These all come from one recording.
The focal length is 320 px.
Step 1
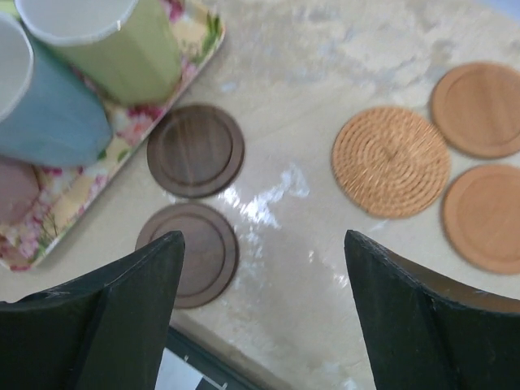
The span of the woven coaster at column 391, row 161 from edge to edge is 100 millimetres.
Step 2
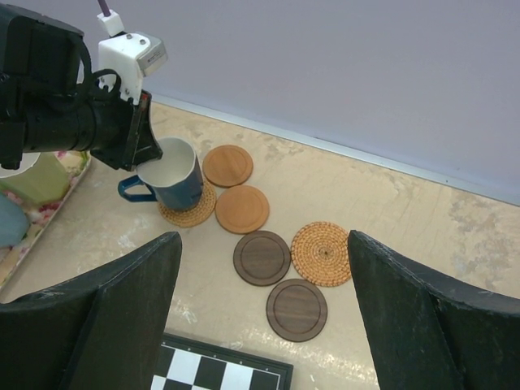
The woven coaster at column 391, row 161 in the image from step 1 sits 273 millimetres from the camera.
